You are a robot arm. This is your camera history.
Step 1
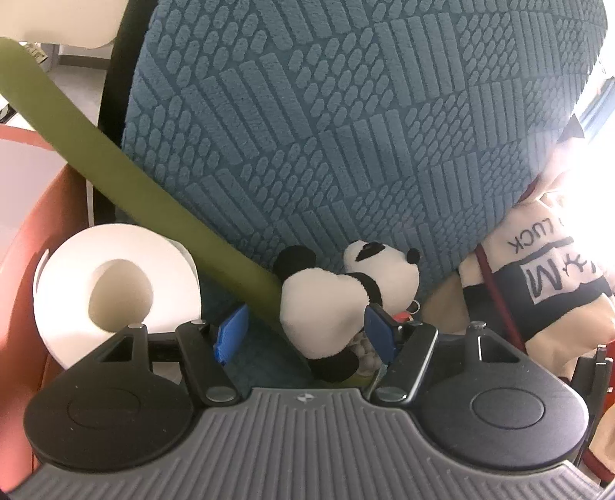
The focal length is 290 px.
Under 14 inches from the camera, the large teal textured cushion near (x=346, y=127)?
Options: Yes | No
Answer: Yes
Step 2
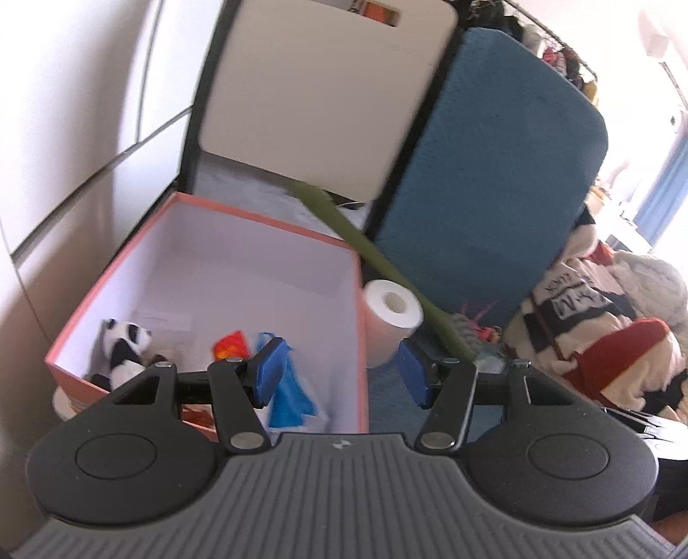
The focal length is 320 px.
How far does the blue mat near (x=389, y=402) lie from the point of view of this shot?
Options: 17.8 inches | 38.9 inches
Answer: 17.8 inches
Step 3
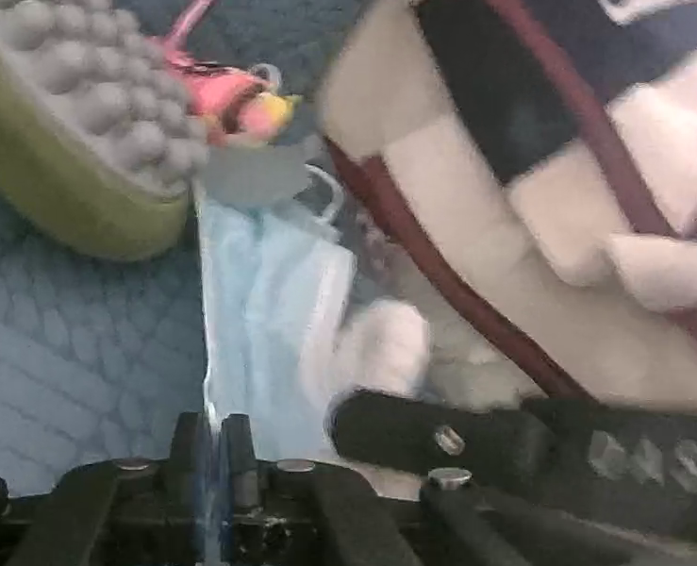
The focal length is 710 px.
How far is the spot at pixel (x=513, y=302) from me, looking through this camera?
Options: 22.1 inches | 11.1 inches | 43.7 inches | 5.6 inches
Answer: 11.1 inches
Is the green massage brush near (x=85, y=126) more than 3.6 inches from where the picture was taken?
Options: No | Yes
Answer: Yes
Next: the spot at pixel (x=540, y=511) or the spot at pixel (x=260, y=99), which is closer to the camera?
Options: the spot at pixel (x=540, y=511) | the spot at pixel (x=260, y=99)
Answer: the spot at pixel (x=540, y=511)
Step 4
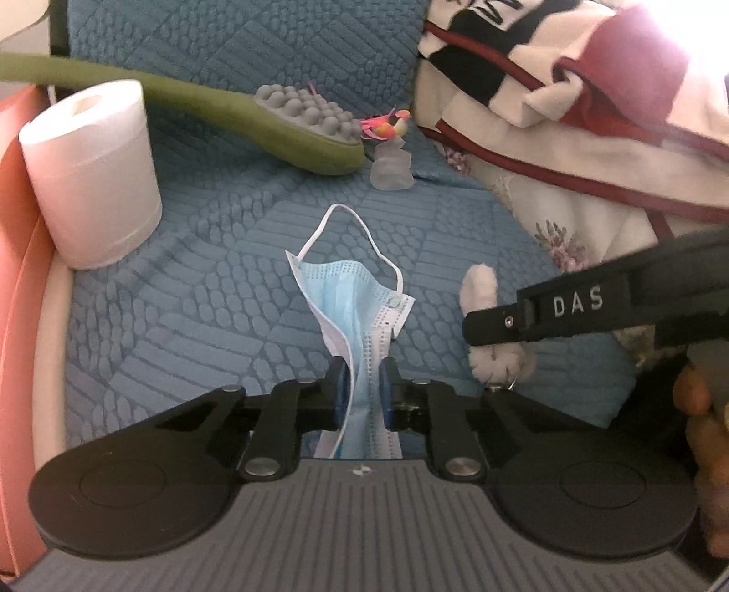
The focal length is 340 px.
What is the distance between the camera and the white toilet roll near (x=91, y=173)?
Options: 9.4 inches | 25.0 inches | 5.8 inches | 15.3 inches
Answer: 5.8 inches
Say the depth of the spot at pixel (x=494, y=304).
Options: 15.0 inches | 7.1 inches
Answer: 7.1 inches
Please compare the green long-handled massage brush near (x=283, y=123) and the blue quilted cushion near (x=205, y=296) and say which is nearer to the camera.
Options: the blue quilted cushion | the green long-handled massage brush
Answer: the blue quilted cushion
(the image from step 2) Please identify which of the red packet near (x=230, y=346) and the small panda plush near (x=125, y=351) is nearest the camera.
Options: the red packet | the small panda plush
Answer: the small panda plush
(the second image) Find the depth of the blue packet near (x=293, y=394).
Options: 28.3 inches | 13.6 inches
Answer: 13.6 inches
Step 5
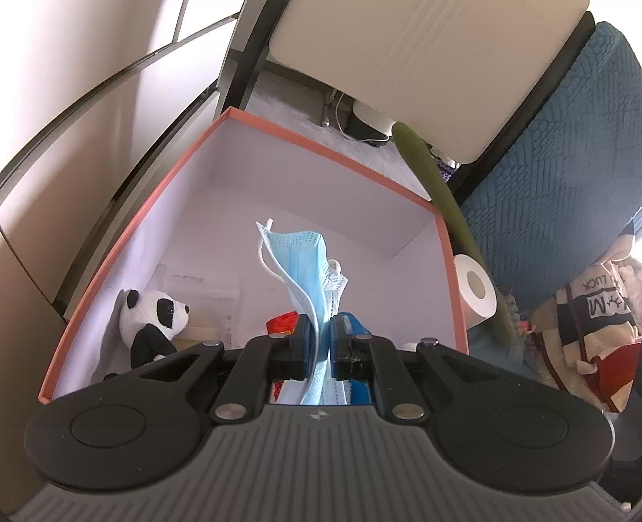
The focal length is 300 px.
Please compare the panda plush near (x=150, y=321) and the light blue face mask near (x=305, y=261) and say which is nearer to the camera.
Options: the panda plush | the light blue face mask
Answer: the light blue face mask
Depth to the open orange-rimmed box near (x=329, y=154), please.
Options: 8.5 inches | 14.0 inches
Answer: 14.0 inches
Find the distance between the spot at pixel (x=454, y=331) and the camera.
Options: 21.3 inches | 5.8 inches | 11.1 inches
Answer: 11.1 inches
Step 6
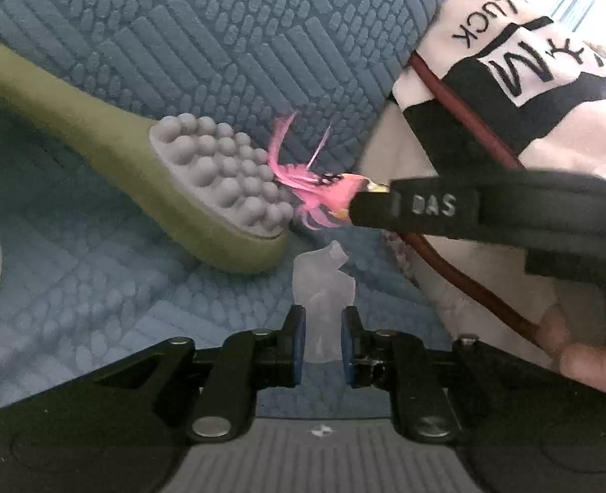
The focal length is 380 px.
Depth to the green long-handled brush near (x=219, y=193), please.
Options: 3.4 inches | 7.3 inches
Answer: 7.3 inches
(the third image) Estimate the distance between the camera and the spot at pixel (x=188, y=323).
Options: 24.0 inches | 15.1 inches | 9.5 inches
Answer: 9.5 inches
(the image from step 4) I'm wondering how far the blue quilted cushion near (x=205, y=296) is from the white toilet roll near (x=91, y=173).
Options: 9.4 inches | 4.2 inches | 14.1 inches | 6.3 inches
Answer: 4.2 inches
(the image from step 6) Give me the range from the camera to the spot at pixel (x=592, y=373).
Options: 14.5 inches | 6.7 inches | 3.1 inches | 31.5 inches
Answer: 3.1 inches
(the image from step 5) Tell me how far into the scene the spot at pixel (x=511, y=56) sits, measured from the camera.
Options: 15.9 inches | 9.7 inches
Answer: 9.7 inches
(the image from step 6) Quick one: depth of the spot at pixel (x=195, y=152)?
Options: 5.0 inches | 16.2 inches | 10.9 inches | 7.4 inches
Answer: 7.4 inches
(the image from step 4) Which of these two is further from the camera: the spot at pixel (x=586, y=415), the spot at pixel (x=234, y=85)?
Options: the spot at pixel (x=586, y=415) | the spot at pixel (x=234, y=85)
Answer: the spot at pixel (x=234, y=85)
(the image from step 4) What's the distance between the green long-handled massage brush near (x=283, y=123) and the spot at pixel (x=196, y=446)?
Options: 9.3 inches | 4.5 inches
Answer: 9.3 inches
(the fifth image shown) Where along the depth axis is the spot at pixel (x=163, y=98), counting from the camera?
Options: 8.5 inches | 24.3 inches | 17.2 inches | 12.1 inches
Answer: 17.2 inches
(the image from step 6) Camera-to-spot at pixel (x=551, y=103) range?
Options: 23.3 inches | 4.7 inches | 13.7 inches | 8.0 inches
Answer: 8.0 inches
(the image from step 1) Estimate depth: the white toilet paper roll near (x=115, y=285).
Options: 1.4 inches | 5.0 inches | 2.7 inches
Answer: 5.0 inches
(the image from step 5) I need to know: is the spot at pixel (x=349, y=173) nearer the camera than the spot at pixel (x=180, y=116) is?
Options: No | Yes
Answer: Yes
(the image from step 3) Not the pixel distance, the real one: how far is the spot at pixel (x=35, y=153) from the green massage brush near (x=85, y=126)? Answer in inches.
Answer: 0.6 inches.
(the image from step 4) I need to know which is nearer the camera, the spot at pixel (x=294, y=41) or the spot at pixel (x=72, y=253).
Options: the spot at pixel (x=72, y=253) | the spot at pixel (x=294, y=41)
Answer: the spot at pixel (x=72, y=253)
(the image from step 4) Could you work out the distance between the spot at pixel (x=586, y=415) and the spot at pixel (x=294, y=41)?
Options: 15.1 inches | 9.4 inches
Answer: 15.1 inches
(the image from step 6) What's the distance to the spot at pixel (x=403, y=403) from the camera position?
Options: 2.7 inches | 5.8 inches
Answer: 2.7 inches
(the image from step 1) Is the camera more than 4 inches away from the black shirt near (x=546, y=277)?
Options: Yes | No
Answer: Yes
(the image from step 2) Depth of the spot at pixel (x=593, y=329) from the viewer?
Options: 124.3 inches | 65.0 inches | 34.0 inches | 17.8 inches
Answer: 17.8 inches
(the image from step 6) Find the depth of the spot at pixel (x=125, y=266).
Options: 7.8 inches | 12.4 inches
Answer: 7.8 inches
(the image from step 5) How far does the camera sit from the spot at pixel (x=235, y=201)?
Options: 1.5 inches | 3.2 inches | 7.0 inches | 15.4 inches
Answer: 15.4 inches
